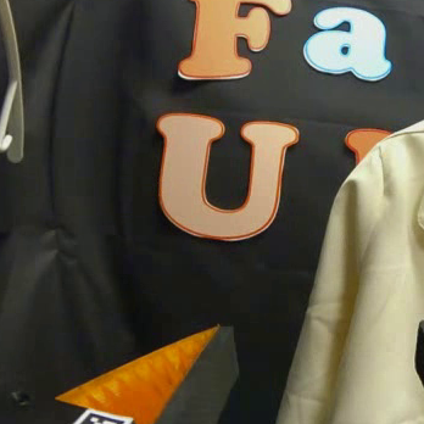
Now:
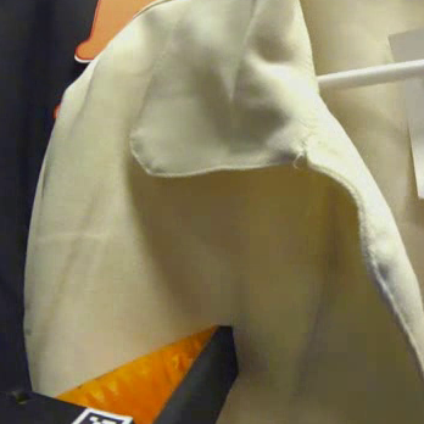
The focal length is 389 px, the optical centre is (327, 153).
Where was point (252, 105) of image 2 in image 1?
out of view
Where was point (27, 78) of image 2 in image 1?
[119, 86]
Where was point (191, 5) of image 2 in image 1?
out of view
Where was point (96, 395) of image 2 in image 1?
on the gripper
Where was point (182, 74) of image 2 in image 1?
out of view
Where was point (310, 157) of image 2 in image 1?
out of view
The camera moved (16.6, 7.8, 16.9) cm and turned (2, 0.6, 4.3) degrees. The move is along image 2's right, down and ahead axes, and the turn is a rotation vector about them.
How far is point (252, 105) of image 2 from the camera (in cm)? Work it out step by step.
Match in image 1: out of view, so can't triangulate
Depth by eye ≈ 13.8 cm
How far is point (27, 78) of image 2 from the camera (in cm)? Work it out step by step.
Match in image 1: (119, 86)
Lens distortion: too large to triangulate
Depth by eye ≈ 69.6 cm
